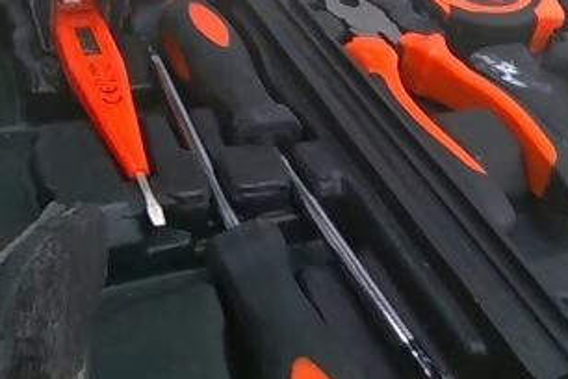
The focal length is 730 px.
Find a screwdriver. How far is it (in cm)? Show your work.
Position in the image: (93, 64)
Edge pixels: (86, 110), (130, 89)
Apparent size = √((130 - 86)² + (110 - 89)²) = 49 px
Physical size ≈ 1.5 cm
Distance = focal length × physical size / apparent size = 730 × 1.5 / 49 = 22.3 cm
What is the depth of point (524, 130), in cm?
24.6
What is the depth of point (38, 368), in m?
0.071
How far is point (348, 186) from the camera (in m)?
0.214
